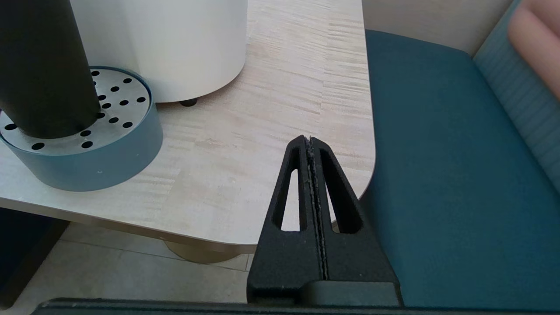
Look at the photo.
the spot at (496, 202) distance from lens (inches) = 26.9
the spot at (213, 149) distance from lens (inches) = 11.8
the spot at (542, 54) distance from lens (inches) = 32.1
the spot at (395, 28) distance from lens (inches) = 47.9
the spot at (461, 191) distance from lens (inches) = 27.2
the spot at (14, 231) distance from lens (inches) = 31.0
